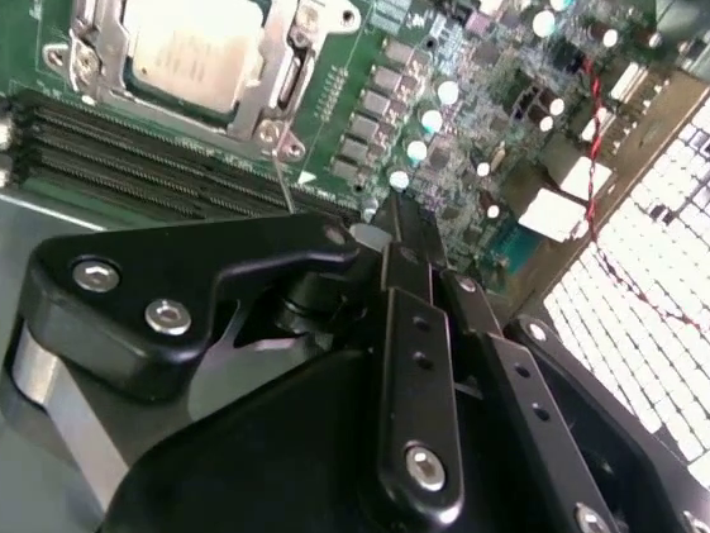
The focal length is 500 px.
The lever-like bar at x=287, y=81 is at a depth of 19 cm.
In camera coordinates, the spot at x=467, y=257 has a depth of 24 cm.
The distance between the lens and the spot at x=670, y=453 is 9 cm.
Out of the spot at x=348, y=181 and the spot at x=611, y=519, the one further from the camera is the spot at x=348, y=181.
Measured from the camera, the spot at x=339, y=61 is 19 cm away.
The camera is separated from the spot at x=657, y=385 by 15 cm.
